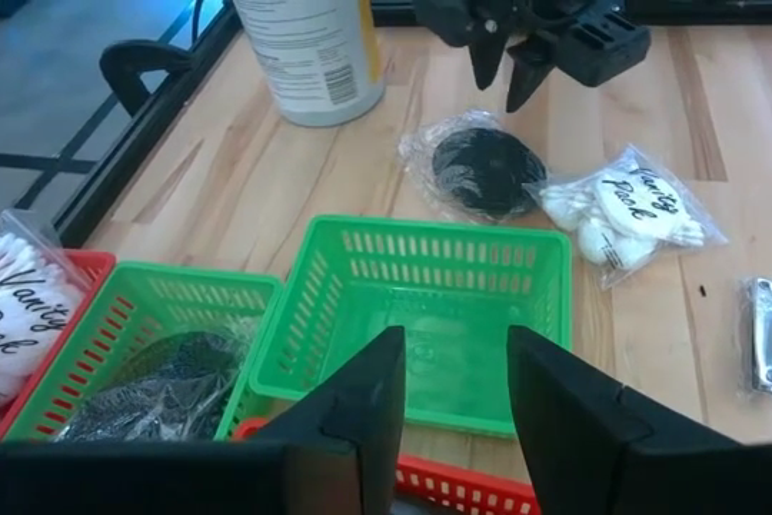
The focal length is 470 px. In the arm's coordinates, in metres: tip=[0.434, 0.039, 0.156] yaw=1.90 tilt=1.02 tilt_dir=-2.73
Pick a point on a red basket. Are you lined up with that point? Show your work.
Red basket: pixel (472, 492)
Where the gripper would land if lowered vertically: (479, 465)
Gap right in the image ≈ -0.004 m
Gap up in the image ≈ -0.008 m
Image right, in the arm's axes = (cos(yaw), sin(yaw)) = (cos(1.90), sin(1.90)) = (-0.323, 0.946)
Image up, in the arm's axes = (-sin(yaw), cos(yaw)) = (-0.946, -0.323)
Move = gap right × image right + gap up × image up = -0.004 × (-0.323, 0.946) + (-0.008) × (-0.946, -0.323) = (0.009, -0.001) m
Goal = tip + move = (0.434, 0.039) + (0.009, -0.001) = (0.443, 0.038) m
Distance to move = √(0.009² + (-0.001)²) = 0.009 m
Lined up (within 0.02 m)? 0.009 < 0.02, so yes
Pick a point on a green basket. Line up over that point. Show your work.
Green basket: pixel (448, 279)
Where the gripper would land if lowered vertically: (479, 465)
Gap right in the image ≈ -0.012 m
Gap up in the image ≈ 0.122 m
Image right, in the arm's axes = (cos(yaw), sin(yaw)) = (cos(1.90), sin(1.90)) = (-0.323, 0.946)
Image up, in the arm's axes = (-sin(yaw), cos(yaw)) = (-0.946, -0.323)
Move = gap right × image right + gap up × image up = -0.012 × (-0.323, 0.946) + 0.122 × (-0.946, -0.323) = (-0.112, -0.051) m
Goal = tip + move = (0.434, 0.039) + (-0.112, -0.051) = (0.322, -0.012) m
Distance to move = √((-0.112)² + (-0.051)²) = 0.123 m
Lined up already (within 0.02 m)? 0.123 ≥ 0.02, so no
